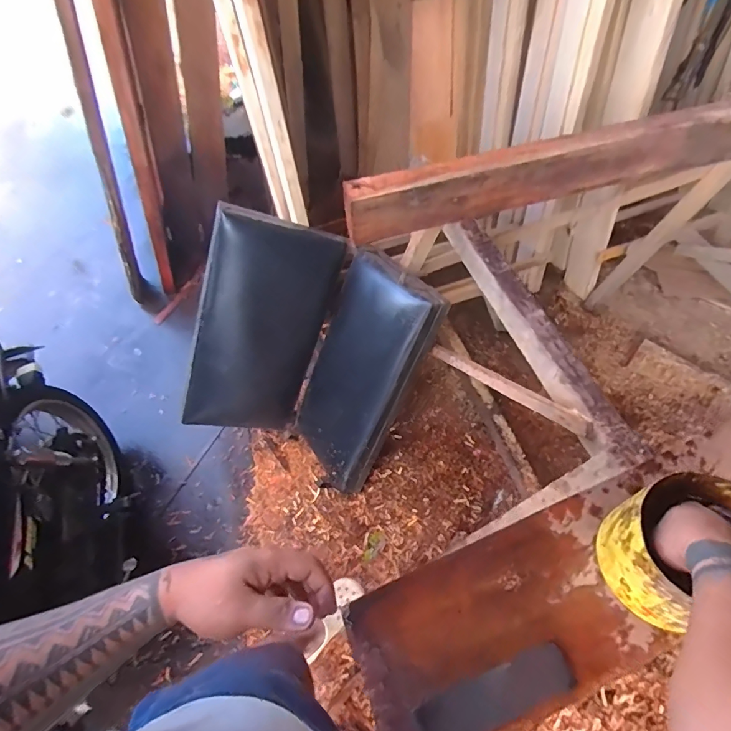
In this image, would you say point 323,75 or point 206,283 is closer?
point 206,283

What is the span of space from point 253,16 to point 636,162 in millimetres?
922

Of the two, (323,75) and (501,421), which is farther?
(323,75)

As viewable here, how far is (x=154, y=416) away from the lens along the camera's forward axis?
5.065 feet

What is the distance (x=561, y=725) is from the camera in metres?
1.00

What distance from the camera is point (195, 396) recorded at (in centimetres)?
128.6

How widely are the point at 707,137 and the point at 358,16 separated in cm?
125.0

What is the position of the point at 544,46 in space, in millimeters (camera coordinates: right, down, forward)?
(570, -1016, 1353)

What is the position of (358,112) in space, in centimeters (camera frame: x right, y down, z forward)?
(-3.0, -106.8, 179.3)

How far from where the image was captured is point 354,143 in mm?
1870

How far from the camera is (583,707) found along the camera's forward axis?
3.329ft

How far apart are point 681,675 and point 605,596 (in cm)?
25.4

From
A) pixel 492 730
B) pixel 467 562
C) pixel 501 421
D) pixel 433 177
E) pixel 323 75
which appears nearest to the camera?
pixel 492 730

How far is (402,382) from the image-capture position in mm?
1171

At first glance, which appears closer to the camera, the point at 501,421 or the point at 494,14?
the point at 501,421

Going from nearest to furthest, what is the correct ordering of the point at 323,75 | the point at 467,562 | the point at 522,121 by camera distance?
1. the point at 467,562
2. the point at 522,121
3. the point at 323,75

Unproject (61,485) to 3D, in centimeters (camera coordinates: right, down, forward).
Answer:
(-83.1, 32.7, 116.1)

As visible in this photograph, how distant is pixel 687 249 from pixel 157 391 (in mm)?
2033

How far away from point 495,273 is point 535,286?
0.89m

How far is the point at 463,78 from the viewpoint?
1.67 m

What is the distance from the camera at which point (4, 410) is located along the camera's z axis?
1.05 m

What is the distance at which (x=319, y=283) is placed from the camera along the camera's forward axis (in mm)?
1224

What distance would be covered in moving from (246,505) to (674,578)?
1.26m
